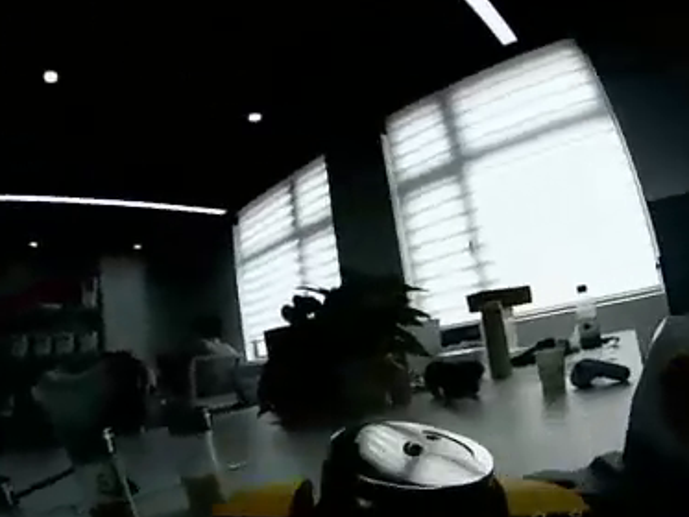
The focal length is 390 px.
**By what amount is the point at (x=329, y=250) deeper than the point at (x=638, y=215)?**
~5.1 ft

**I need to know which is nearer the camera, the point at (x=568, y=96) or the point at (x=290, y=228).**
The point at (x=568, y=96)

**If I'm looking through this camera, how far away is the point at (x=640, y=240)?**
~5.6 ft

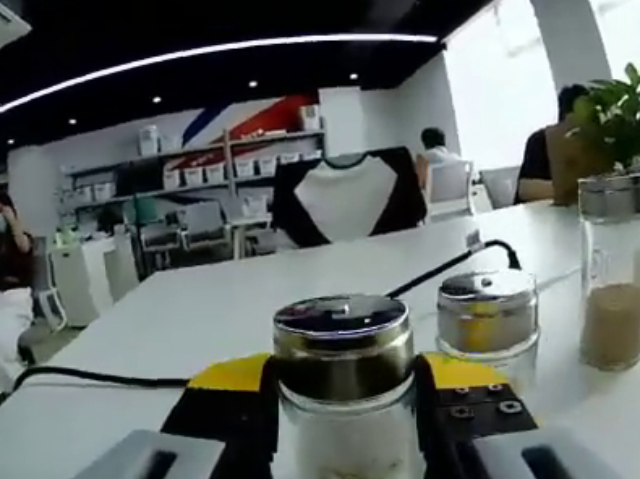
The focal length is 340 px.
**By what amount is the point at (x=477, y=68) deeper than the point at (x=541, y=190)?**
~7.0 ft

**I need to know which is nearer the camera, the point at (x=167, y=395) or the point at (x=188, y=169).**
The point at (x=167, y=395)

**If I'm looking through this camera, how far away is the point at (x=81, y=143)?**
~13.7 ft

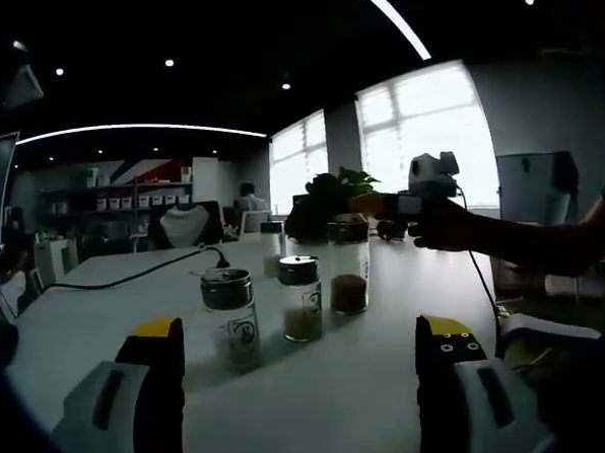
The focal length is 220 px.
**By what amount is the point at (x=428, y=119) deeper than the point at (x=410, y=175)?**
~5.4 ft

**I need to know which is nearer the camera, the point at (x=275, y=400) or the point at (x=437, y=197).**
The point at (x=275, y=400)

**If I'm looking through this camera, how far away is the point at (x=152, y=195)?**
~12.8 ft

